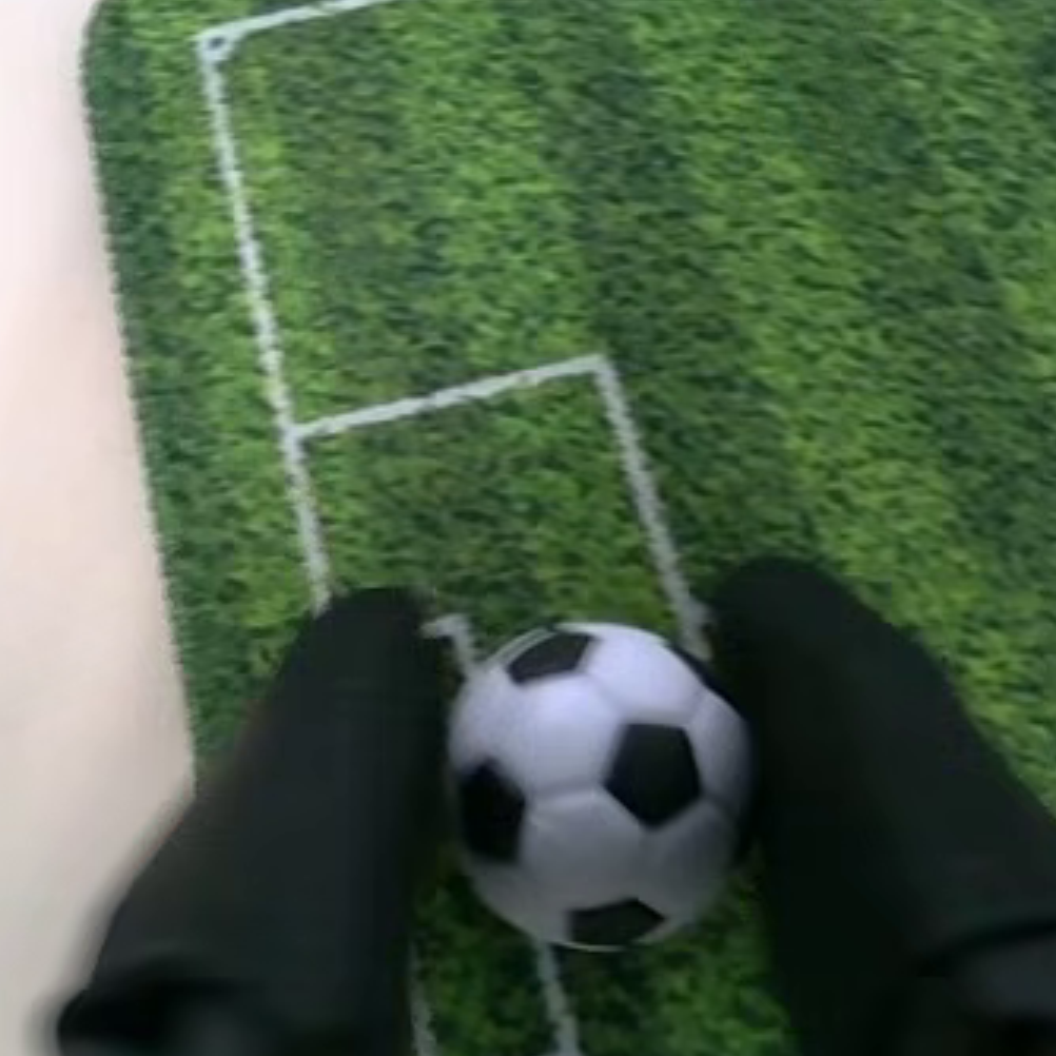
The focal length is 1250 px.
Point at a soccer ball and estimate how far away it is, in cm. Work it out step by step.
Position in the image: (605, 782)
Opposite edges: (600, 624), (600, 946)
Span in pixels = 946 - 624 = 322 px
Real span: about 2.2 cm
Depth = focal length * real span / span in pixels = 1250 * 2.2 / 322 = 8.5 cm
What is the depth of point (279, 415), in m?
0.116
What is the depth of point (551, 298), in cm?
11.9
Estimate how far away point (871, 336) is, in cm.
11.6
